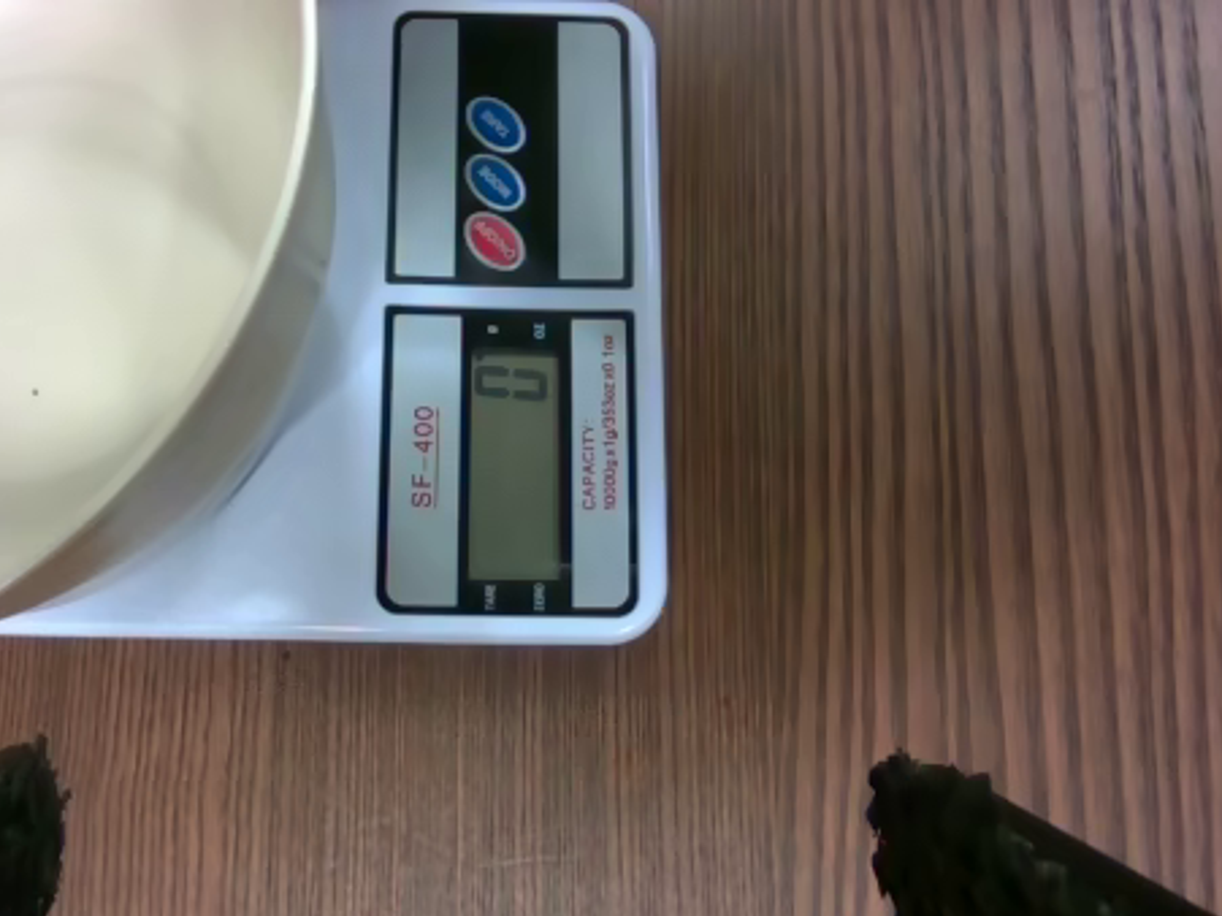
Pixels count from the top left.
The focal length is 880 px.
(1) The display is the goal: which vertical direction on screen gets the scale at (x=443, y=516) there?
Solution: up
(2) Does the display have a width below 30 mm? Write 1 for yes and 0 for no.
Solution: 1
